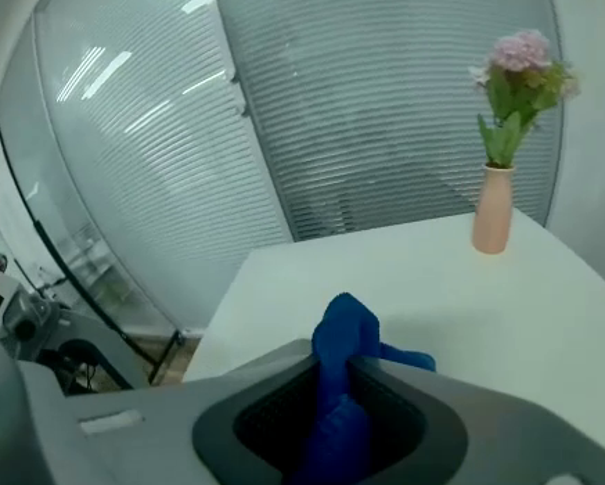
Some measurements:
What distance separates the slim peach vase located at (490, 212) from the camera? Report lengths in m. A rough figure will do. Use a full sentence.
The image puts the slim peach vase located at (490, 212) at a depth of 0.21 m.
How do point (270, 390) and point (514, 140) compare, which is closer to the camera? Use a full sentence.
Comparing point (270, 390) and point (514, 140), the smaller distance from the camera belongs to point (270, 390).
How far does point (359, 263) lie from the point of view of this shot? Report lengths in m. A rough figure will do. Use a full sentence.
From the lens, point (359, 263) is about 0.32 m away.
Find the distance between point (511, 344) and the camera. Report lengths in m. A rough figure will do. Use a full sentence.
From the look of it, point (511, 344) is 0.13 m from the camera.
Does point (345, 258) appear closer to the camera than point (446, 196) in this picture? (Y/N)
Y
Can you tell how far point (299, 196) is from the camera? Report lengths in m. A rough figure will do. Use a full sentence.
Relative to the camera, point (299, 196) sits at a depth of 0.72 m.
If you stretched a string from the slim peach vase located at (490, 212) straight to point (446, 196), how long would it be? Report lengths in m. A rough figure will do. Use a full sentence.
The actual distance between the slim peach vase located at (490, 212) and point (446, 196) is close to 0.46 m.
